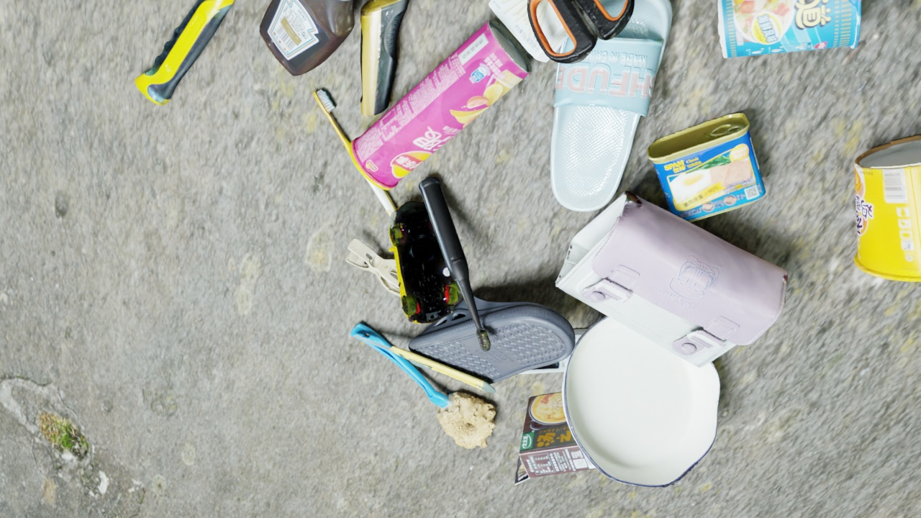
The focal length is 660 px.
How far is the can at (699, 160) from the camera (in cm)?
69.5
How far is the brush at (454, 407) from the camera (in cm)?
92.7
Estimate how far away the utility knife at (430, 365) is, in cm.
86.8
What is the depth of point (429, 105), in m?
0.679
